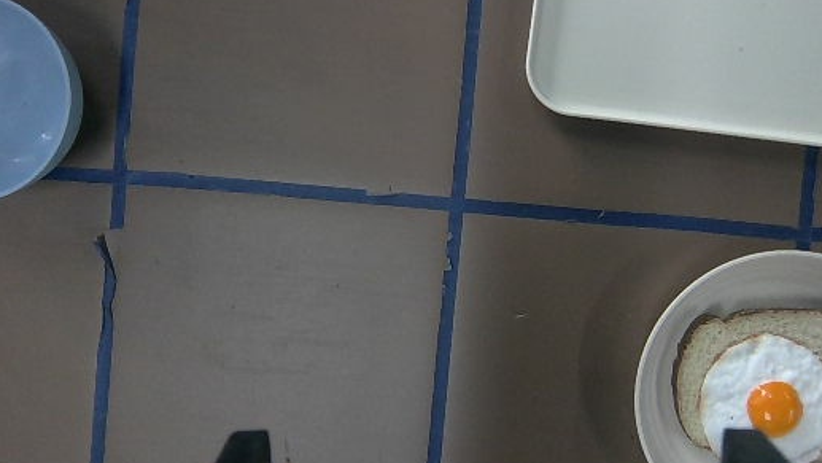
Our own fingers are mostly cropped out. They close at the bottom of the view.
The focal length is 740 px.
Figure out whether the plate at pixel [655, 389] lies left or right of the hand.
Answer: right
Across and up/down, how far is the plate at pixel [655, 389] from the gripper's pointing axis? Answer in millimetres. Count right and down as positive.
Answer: [136, 118]
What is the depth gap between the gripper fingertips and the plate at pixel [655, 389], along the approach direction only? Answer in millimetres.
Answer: 328
